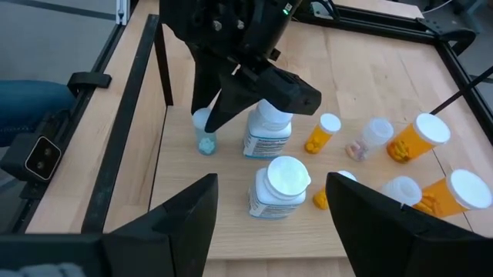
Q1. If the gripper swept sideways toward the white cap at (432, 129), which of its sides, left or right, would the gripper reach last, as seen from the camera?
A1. right

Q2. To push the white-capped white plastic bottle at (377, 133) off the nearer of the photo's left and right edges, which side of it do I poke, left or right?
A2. left

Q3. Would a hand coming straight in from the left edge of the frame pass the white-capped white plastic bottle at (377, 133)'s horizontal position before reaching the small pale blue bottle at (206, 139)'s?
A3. no

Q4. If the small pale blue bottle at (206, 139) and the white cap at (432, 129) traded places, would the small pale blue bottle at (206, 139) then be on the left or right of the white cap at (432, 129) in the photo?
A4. right

